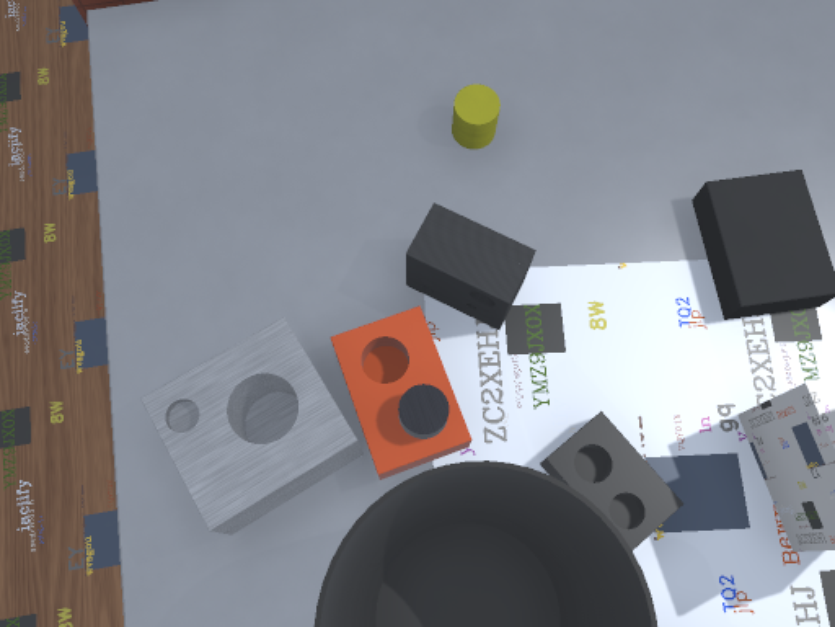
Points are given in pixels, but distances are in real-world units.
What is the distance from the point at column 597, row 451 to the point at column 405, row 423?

15.2 cm.

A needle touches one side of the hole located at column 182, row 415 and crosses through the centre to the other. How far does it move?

2.4 cm.

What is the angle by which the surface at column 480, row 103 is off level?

0 deg.

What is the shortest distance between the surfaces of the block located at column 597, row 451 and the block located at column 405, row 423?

5.6 cm.

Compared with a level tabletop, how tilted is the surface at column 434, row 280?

89 deg.

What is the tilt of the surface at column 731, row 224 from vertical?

90 deg.

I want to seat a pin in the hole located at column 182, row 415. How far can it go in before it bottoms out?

0.9 cm.

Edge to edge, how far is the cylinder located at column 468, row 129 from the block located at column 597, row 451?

25.1 cm.

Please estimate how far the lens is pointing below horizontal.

72 deg.

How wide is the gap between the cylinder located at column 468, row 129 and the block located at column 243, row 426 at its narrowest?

22.4 cm.

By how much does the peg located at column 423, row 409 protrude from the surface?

2.1 cm.

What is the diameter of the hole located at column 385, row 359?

3.6 cm.

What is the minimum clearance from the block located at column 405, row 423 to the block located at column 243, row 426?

0.5 cm.

